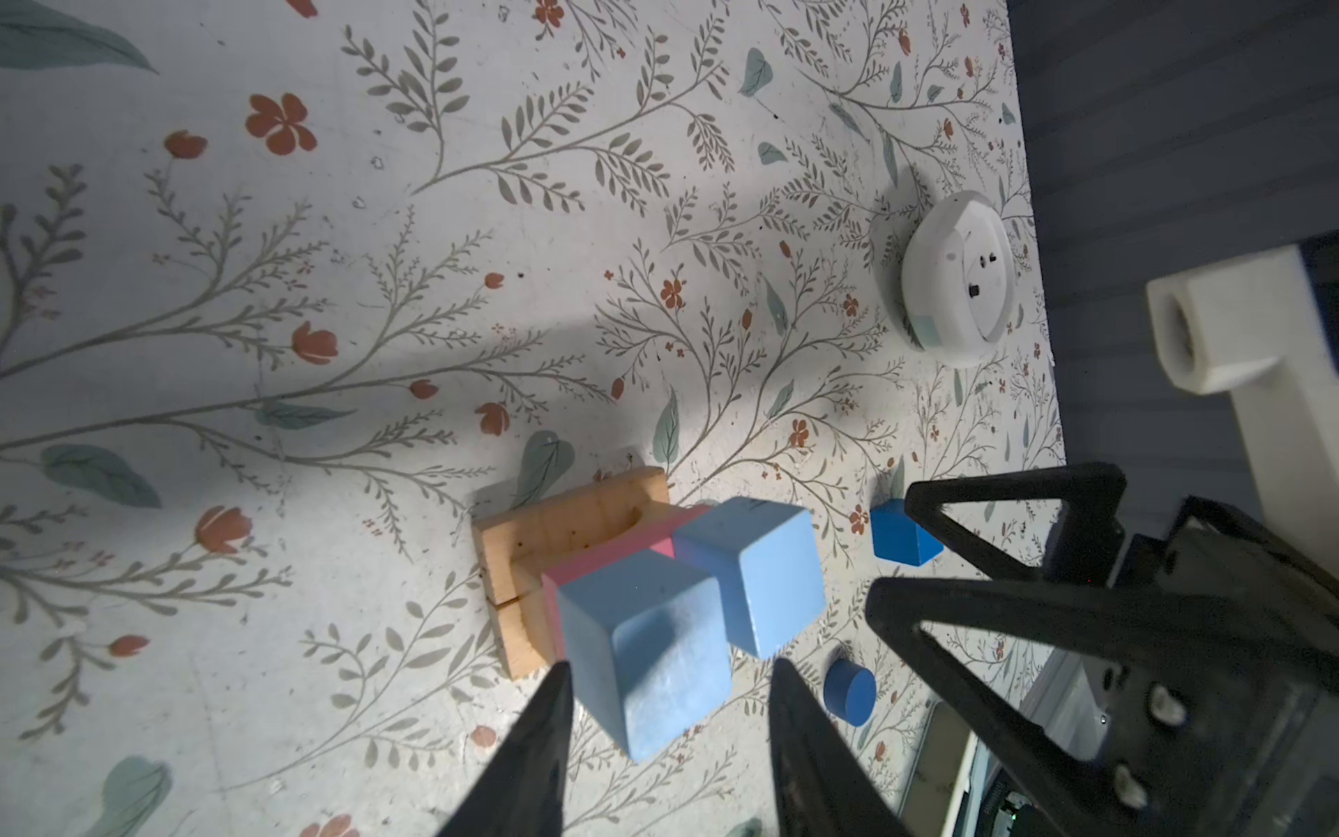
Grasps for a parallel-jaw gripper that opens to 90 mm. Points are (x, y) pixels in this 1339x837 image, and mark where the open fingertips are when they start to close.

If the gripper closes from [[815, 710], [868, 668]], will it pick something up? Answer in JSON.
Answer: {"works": true}

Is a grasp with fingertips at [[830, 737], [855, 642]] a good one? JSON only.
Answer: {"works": true}

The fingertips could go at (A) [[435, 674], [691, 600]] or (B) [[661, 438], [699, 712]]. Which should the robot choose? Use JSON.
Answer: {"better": "B", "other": "finger_hits_object"}

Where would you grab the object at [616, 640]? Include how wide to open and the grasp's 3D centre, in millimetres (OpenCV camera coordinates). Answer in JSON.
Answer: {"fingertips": [[624, 467], [739, 668]], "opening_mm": 77, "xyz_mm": [5, 45, 144]}

